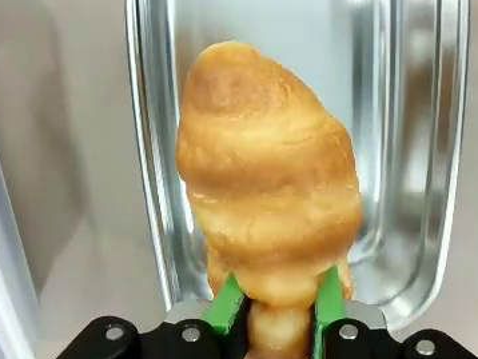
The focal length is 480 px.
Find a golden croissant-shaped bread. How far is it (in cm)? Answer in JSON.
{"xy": [265, 160], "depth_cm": 11.2}
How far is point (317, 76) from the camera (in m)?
0.229
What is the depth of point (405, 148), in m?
0.227
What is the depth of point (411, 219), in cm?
23.0
